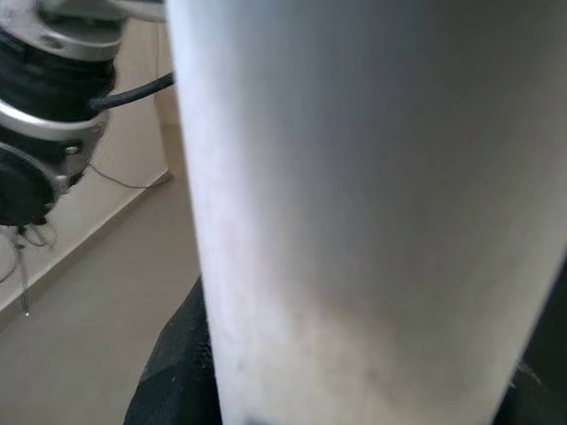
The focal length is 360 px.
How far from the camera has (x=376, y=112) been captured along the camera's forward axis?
0.043m

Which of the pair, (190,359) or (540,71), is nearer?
(540,71)

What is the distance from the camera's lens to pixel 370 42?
0.040 m

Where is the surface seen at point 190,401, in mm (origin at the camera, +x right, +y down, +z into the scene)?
(-16, 32, 60)

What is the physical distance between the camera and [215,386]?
0.211 ft

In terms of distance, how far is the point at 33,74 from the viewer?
0.620ft

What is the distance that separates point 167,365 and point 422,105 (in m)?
0.058

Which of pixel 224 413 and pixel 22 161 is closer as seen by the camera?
pixel 224 413

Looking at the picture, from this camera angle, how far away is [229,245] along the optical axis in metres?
0.055

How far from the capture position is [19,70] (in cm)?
18.7

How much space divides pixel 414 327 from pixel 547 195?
0.026m

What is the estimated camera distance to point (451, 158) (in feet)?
0.145

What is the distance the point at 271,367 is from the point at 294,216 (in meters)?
0.028

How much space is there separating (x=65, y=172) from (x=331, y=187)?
23.7 centimetres

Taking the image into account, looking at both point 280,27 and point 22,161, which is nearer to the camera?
point 280,27

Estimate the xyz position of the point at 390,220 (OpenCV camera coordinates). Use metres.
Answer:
(0.014, 0.002, 0.048)

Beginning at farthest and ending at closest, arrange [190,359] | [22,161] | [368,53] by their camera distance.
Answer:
[22,161] → [190,359] → [368,53]

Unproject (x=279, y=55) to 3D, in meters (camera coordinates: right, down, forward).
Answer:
(-0.001, -0.018, 0.043)

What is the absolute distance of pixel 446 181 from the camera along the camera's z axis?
4.5 cm

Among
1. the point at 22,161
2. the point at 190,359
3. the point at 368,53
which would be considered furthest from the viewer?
the point at 22,161

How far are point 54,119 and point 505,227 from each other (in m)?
0.231

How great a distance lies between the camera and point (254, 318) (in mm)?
58

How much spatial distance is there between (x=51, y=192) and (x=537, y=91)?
0.261 m
